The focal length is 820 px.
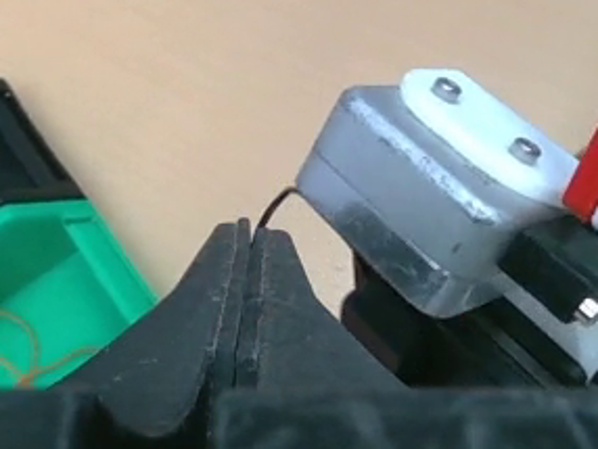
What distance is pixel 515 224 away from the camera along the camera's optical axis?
0.457ft

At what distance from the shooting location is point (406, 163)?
0.145 metres

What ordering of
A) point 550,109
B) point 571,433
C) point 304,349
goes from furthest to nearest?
point 550,109
point 304,349
point 571,433

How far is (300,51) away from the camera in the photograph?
58.7 cm

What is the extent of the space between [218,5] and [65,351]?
0.906ft

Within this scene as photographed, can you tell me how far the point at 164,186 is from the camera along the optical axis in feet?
1.815

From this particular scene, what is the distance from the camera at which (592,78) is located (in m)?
0.561

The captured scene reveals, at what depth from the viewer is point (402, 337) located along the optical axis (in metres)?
0.190

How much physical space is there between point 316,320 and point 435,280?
0.052m

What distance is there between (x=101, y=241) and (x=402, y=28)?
0.263 metres

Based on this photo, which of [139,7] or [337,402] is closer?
[337,402]

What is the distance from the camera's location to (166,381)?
0.266 ft

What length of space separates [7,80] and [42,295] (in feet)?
0.576

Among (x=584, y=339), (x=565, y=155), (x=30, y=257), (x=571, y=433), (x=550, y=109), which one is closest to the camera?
(x=571, y=433)

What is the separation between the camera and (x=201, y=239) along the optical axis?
538 mm

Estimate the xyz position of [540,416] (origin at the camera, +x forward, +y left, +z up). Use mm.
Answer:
(35, -10, -8)

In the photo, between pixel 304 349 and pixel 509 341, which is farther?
pixel 509 341

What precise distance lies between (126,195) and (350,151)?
42.1cm

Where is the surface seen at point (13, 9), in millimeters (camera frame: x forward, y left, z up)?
(621, 223, 168)

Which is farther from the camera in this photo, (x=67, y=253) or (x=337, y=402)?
(x=67, y=253)

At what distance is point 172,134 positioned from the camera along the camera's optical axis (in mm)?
568

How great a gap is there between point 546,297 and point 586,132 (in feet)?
1.426

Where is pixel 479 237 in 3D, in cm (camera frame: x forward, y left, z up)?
(14.0, -3.0, -0.2)
